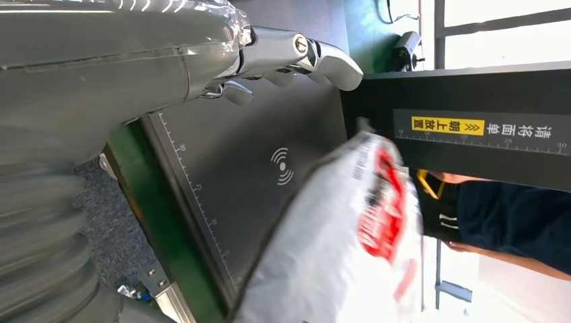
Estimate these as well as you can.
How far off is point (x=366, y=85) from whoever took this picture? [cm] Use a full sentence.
From the lens, point (x=366, y=85) is about 43.2 centimeters away.
